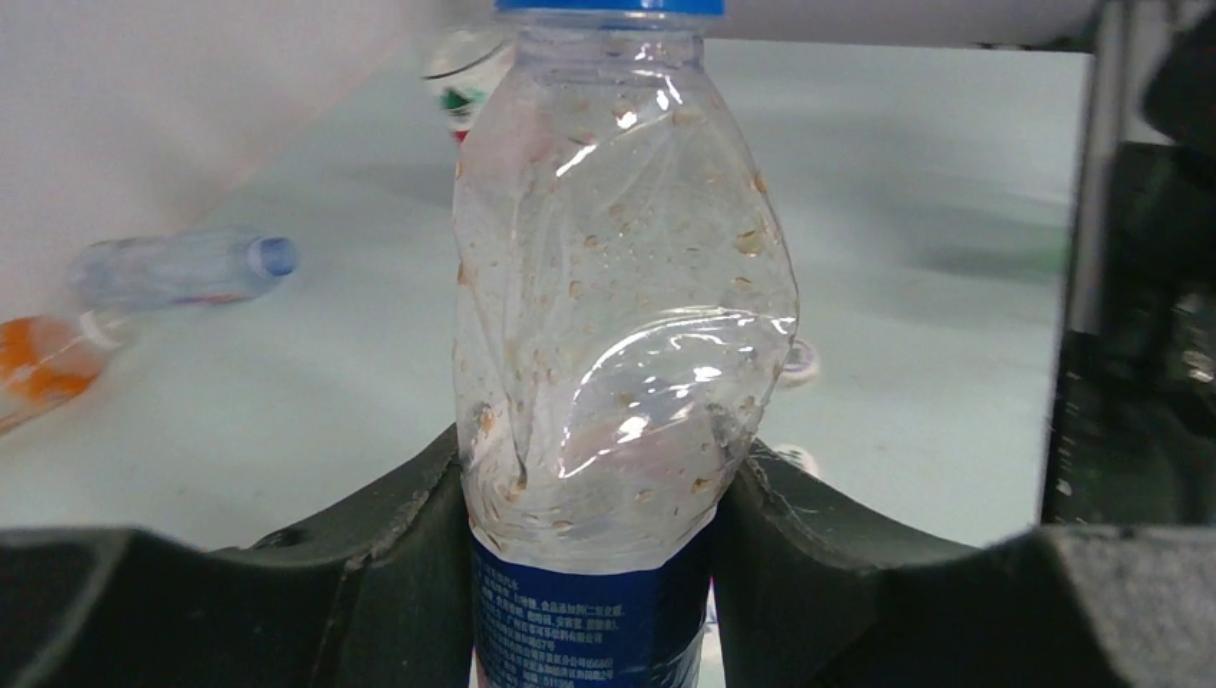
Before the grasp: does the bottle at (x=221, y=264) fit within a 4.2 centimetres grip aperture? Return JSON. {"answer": false}
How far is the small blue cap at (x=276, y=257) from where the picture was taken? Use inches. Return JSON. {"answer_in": 19}
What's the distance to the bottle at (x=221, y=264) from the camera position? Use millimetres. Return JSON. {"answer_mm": 464}
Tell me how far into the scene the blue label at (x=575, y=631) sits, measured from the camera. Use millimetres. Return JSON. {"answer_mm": 93}
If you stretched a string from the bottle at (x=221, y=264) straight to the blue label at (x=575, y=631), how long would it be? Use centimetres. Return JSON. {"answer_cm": 48}
